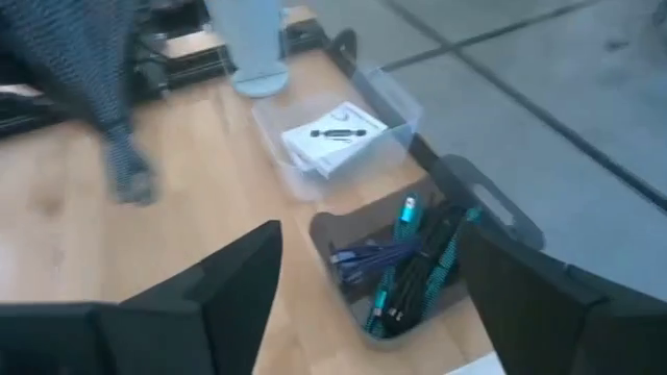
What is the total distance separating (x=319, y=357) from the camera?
0.33 m

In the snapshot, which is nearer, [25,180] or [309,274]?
[309,274]

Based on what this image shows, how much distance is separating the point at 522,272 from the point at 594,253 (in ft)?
5.33

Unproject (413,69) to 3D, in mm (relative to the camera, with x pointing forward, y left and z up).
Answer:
(2181, -518, 768)

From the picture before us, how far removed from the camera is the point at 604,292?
0.06m

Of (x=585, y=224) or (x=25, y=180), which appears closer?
(x=25, y=180)

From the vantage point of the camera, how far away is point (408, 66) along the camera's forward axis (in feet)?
7.22

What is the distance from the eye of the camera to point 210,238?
42.3cm

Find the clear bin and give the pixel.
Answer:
(391,96)

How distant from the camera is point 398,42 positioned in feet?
7.39

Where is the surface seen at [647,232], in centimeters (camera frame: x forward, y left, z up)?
(138.5, -130.0, -18.4)

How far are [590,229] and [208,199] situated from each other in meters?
1.57

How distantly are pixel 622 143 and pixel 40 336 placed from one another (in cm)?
226.9

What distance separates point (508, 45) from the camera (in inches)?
91.81

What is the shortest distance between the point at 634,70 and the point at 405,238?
2579 mm

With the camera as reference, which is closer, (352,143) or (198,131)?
(352,143)

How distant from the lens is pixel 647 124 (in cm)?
179.0

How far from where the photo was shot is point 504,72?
2130 mm
